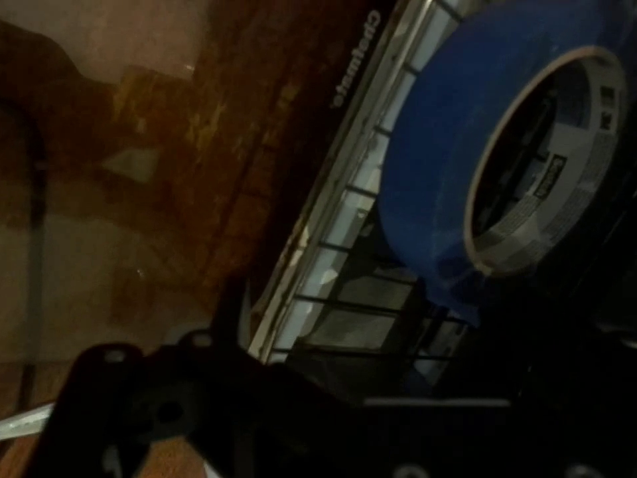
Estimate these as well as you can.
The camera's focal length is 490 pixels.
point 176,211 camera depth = 200 millimetres
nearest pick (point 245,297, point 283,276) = point 245,297
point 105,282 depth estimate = 195 millimetres
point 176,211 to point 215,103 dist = 47 millimetres
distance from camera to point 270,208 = 227 millimetres
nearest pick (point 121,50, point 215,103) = point 121,50
